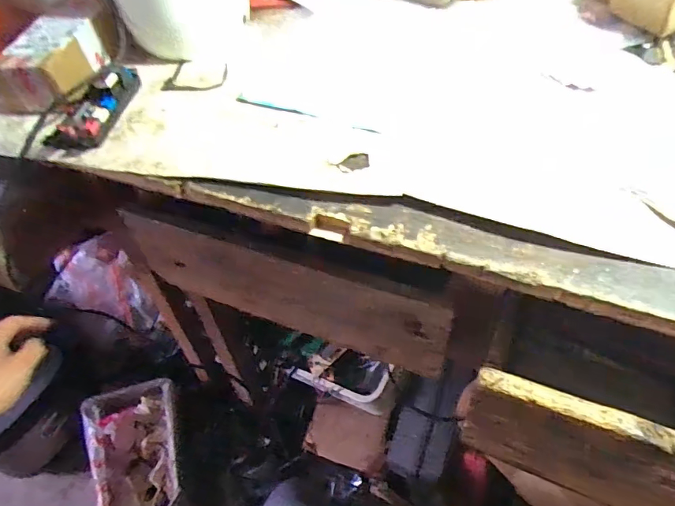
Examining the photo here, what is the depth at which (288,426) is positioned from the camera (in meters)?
0.976

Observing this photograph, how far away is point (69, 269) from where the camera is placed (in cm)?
112.2

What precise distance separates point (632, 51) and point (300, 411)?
843 millimetres

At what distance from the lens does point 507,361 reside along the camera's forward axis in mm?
469

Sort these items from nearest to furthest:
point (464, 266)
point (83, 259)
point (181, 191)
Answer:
point (464, 266) → point (181, 191) → point (83, 259)

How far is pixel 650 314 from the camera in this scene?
1.058 ft

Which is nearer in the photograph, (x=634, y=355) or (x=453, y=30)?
(x=634, y=355)

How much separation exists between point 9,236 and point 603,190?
2.586 feet

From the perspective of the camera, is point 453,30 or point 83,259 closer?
point 453,30

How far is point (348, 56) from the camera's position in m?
0.605

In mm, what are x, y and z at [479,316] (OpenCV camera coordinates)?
(142, 64, 460)

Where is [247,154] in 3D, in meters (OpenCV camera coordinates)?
(-0.090, -0.099, 0.463)

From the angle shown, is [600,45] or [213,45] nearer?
[600,45]

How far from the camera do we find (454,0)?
653 millimetres

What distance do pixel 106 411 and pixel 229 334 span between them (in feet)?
1.032

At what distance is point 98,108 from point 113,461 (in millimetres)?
701

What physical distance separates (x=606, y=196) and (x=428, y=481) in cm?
57.2

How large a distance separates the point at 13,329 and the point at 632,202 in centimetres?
62.2

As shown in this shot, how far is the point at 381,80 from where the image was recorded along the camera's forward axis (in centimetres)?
56.3

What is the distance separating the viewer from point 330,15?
666mm

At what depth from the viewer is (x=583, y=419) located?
34.8 cm

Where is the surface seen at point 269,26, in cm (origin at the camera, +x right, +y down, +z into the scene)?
(-9.7, -32.4, 65.5)

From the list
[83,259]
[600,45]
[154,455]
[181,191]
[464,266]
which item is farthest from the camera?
[83,259]
